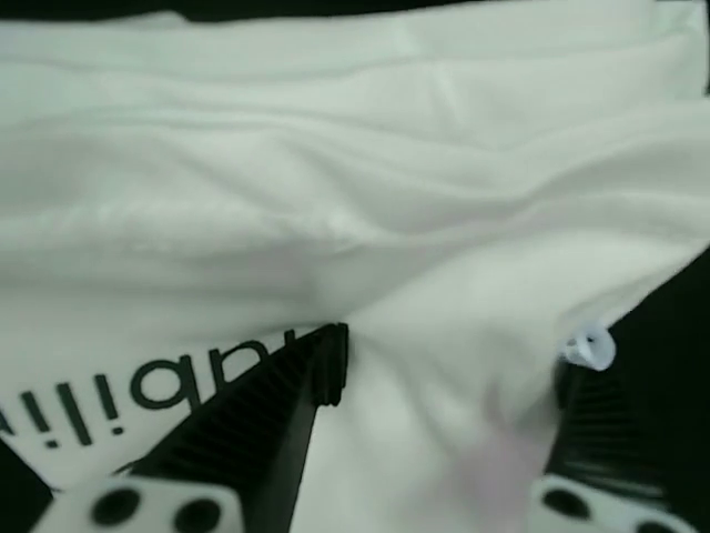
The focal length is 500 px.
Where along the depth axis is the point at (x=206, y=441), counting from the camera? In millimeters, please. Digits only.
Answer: 101
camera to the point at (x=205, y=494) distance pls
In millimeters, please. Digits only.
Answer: 82
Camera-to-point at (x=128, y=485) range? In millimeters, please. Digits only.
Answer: 83
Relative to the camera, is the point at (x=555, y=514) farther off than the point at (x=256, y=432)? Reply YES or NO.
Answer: NO.
